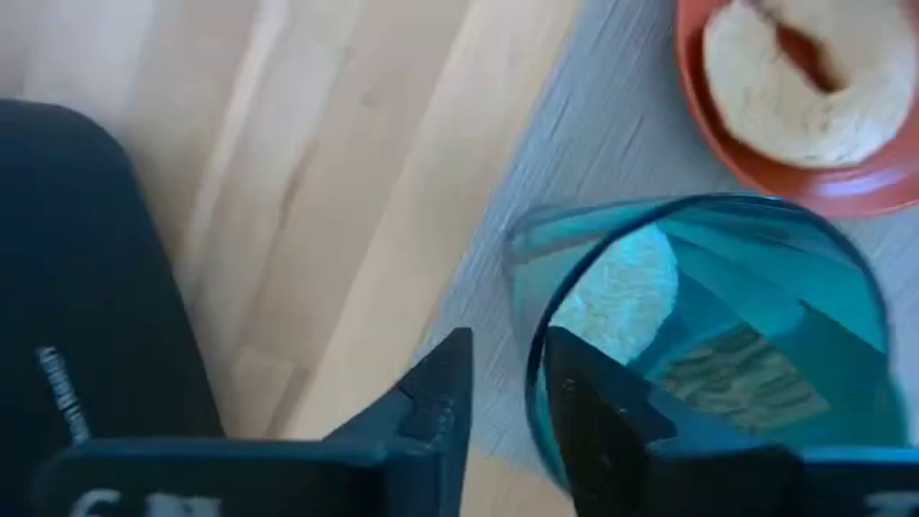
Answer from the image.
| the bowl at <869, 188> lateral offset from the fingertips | right 20.2 cm |
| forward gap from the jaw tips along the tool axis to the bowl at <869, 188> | 14.5 cm |
